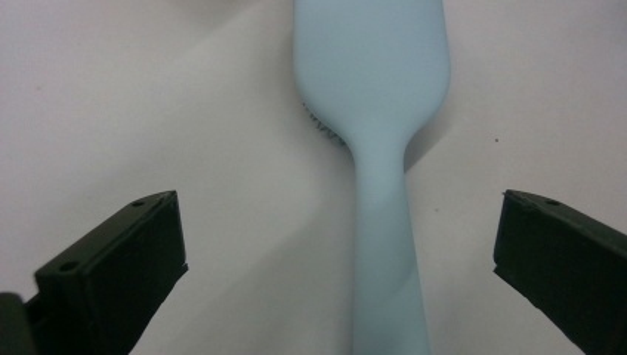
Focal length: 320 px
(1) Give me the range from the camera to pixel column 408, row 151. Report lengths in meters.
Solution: Its depth is about 0.171 m.
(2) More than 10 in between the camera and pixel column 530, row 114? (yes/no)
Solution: No
